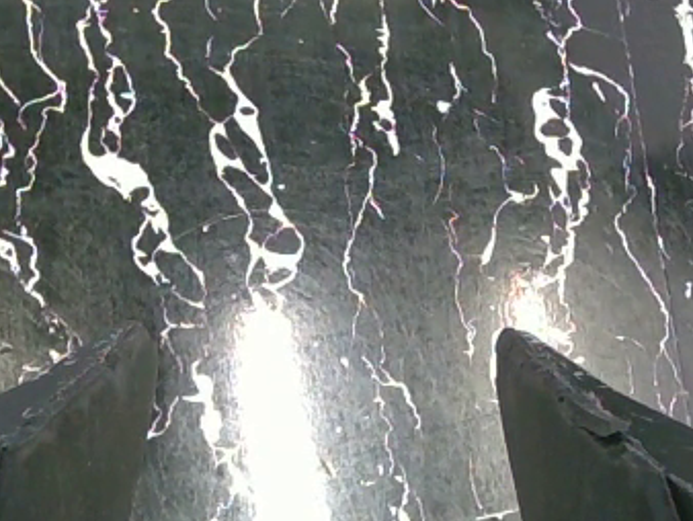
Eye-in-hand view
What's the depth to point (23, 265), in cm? 32.7
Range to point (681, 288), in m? 0.421
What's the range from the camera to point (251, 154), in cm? 36.1
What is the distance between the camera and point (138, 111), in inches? 13.7
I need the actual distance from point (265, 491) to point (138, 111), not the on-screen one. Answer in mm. 174
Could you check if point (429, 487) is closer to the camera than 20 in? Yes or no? Yes
